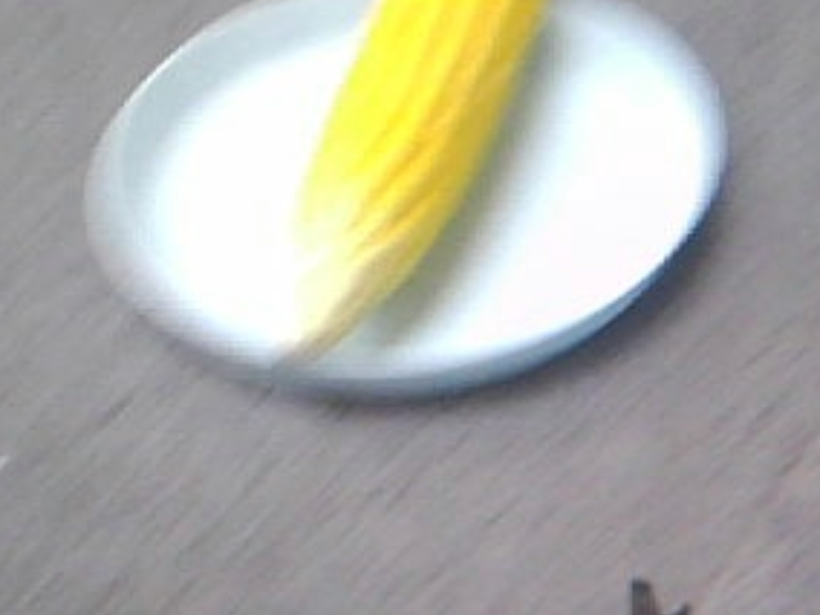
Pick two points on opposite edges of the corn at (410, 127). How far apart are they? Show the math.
Physical size ≈ 4.6 cm
Edges: (335, 96), (482, 157)
Apparent size = √((482 - 335)² + (157 - 96)²) = 159 px
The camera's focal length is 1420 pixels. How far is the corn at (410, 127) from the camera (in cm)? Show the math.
Distance from the camera = focal length · physical size / apparent size = 1420 · 4.6 / 159 = 41.1 cm
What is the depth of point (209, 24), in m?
0.515
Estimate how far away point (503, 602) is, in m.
0.349
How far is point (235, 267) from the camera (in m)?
0.422
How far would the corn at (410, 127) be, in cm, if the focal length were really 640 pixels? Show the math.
Distance from the camera = focal length · physical size / apparent size = 640 · 4.6 / 159 = 18.5 cm
